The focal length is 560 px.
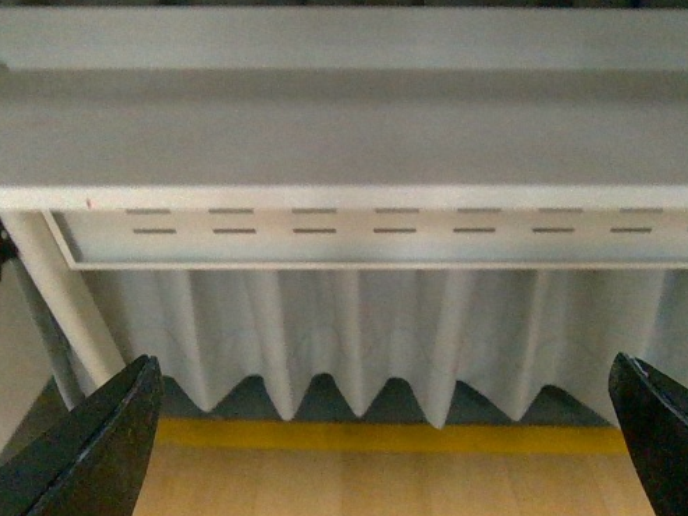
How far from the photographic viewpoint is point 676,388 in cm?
8.8

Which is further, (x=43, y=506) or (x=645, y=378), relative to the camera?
(x=645, y=378)

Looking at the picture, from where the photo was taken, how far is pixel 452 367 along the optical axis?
2.510 feet

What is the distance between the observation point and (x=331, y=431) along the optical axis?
85.6cm

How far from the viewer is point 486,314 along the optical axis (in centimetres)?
80.1

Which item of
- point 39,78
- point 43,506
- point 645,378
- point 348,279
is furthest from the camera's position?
point 348,279

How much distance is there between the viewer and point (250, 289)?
0.72 meters

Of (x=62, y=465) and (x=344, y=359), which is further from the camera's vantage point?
(x=344, y=359)

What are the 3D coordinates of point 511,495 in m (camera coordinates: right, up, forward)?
(0.231, -0.329, 0.783)

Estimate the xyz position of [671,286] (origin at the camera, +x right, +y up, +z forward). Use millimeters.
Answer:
(460, -40, 791)

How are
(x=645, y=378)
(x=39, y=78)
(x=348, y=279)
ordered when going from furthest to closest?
(x=348, y=279)
(x=39, y=78)
(x=645, y=378)

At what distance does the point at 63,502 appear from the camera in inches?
2.74

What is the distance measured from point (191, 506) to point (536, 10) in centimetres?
74.6

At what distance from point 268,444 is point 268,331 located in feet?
0.66

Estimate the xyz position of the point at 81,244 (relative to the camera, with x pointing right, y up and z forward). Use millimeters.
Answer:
(-277, 14, 577)

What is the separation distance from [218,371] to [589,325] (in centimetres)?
54.0

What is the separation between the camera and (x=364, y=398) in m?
0.83

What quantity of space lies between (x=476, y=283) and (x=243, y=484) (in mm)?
430

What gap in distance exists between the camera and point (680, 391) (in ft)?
0.28

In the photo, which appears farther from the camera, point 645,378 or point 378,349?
point 378,349

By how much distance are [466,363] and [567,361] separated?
5.72 inches

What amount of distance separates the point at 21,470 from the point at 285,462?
0.79 m

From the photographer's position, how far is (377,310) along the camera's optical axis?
780mm
